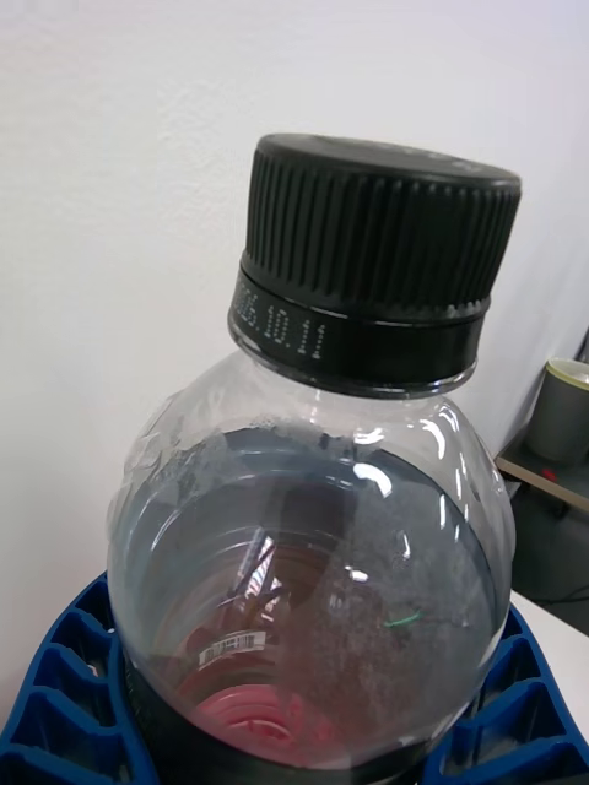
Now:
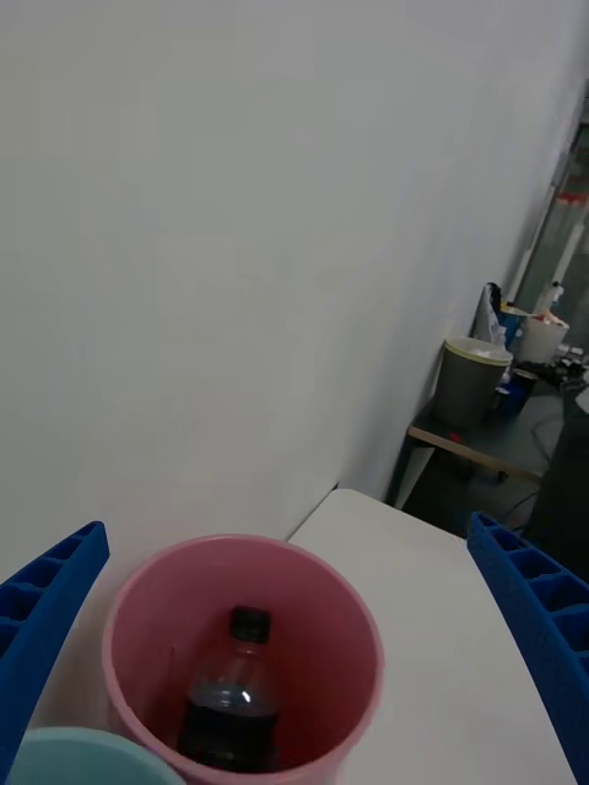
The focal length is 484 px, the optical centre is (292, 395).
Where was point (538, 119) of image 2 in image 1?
out of view
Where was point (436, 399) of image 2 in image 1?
[529, 427]
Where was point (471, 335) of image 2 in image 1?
[578, 358]
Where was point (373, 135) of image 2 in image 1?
[476, 108]
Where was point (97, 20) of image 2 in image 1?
out of view
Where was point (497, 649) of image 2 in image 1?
out of view
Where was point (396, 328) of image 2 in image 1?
[489, 348]
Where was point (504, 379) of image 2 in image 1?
out of view
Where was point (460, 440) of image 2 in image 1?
[555, 479]
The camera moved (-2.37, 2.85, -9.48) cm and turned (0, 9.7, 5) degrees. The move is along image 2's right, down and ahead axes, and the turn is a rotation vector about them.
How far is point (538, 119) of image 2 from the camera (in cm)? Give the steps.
Match in image 1: out of view, so can't triangulate
Estimated depth ≈ 168.6 cm
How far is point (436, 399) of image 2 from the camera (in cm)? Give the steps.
Match in image 1: (529, 427)
Lens distortion: small
Without the rotation = (529, 427) rotated by (0, -9.7, -5) degrees = (436, 409)
Shift in y = 409 − 399 = 10 px
Pixels from centre = 409 − 395 = 14 px
Depth = (focal length × move down − pixels from centre × move ahead) ÷ shift = (484 × 2.85 − 14 × (-9.48)) ÷ 10 = (1379.4 − (-132.72)) ÷ 10 = 1512.12 ÷ 10 = 151.2 cm
